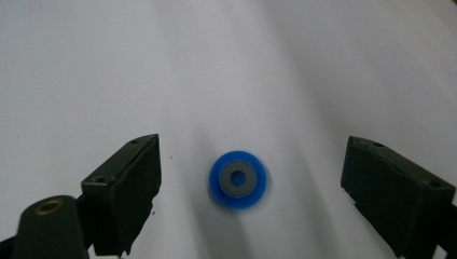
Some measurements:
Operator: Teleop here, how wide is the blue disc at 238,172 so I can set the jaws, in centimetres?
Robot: 3.0
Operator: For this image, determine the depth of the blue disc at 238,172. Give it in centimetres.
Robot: 12.5
